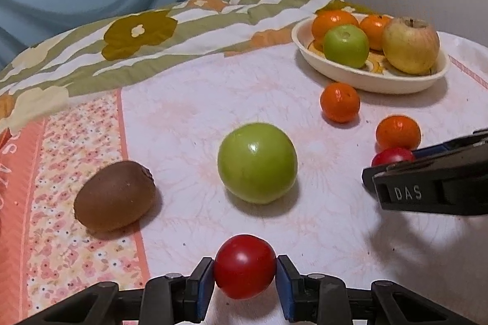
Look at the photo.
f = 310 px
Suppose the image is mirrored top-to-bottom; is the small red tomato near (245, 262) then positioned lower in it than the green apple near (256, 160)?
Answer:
no
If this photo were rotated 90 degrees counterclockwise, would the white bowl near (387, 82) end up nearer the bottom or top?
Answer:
top
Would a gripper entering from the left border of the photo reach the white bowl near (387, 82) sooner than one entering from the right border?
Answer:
no
